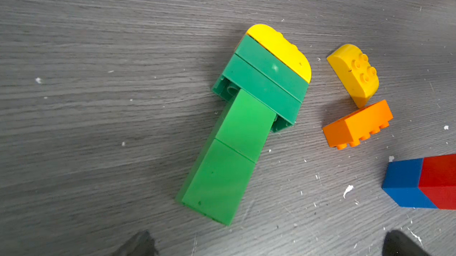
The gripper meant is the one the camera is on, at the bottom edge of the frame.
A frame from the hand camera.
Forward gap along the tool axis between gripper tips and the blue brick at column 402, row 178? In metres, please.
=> 0.118 m
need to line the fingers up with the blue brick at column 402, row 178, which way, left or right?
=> right
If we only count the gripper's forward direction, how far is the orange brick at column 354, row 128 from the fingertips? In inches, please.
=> 4.5 in
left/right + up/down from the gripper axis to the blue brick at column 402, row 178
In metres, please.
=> 0.134 m to the right / 0.073 m down
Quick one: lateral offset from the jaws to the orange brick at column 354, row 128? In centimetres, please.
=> 7.7 cm to the right
